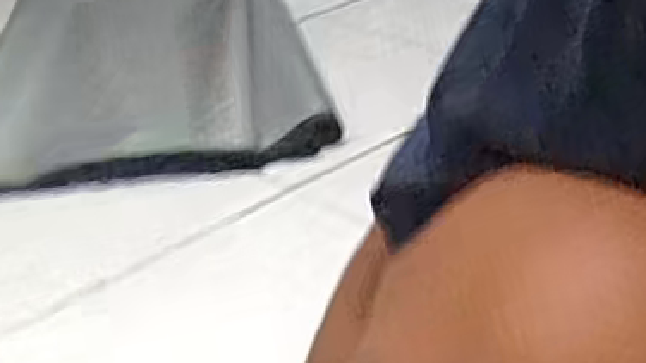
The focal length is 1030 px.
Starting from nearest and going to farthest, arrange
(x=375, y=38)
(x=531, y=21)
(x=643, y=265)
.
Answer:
(x=643, y=265) < (x=531, y=21) < (x=375, y=38)

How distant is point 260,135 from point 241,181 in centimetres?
6.9

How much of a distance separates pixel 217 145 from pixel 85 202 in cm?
15.8

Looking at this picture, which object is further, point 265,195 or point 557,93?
point 265,195

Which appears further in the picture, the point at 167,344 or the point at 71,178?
the point at 71,178

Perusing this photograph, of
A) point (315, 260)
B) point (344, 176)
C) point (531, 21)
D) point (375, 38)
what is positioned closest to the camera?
point (531, 21)

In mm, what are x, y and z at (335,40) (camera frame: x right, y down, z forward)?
(18, -194, 1420)

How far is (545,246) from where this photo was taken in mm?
248

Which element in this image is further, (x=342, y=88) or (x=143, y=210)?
(x=342, y=88)

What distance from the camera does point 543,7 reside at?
0.271m

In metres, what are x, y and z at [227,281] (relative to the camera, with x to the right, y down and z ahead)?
(-0.092, 0.096, 0.992)

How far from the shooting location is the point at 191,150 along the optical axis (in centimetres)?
113.6

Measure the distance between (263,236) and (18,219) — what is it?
259 mm

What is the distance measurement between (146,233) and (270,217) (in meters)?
0.128

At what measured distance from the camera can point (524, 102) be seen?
276 millimetres

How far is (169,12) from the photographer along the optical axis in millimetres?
1586

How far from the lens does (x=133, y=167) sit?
1148 mm

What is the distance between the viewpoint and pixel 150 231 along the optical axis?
1067mm

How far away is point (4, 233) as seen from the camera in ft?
3.510

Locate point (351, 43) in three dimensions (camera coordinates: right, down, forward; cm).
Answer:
(3.9, -18.9, 141.6)

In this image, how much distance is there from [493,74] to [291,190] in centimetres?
83.7

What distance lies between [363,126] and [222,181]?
0.197m

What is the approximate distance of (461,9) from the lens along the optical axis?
5.077 ft
